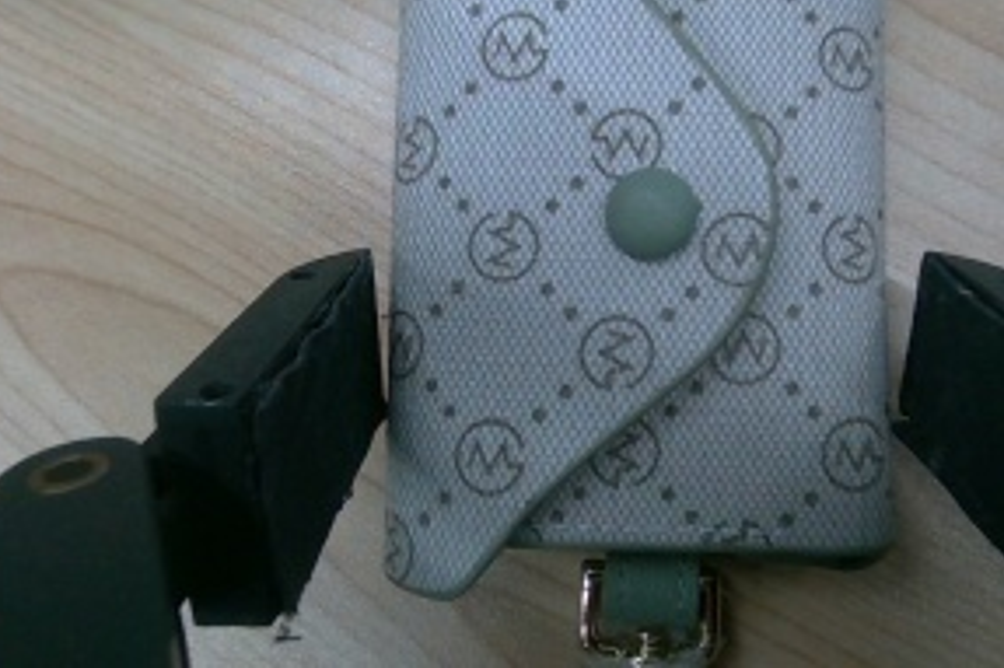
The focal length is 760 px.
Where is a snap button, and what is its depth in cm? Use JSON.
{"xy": [641, 204], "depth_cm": 8.6}
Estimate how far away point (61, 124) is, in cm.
12.1
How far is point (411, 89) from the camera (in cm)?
9.6
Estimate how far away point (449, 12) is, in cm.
9.4
